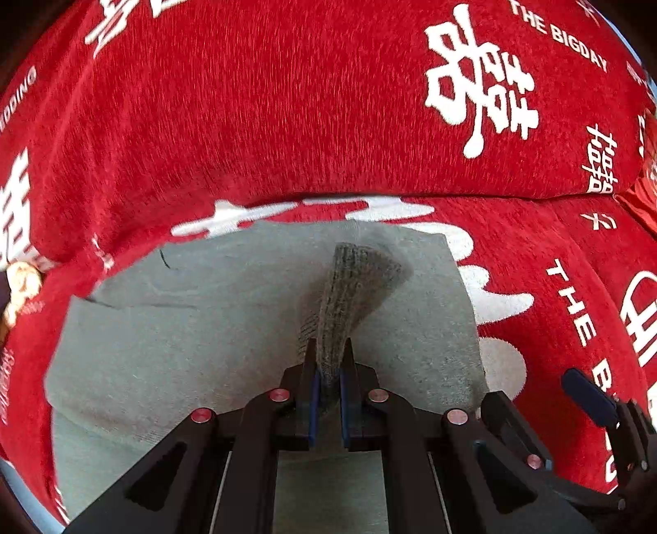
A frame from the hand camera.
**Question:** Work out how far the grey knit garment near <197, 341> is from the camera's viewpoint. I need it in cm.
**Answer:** 17.7 cm

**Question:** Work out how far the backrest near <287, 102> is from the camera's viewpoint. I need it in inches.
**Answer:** 7.7 in

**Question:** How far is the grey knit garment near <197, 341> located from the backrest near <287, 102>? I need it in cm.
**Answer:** 22.6 cm

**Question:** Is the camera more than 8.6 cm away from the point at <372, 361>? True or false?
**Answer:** true

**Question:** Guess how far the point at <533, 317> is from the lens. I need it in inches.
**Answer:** 6.4 in

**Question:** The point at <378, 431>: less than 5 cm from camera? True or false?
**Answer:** false

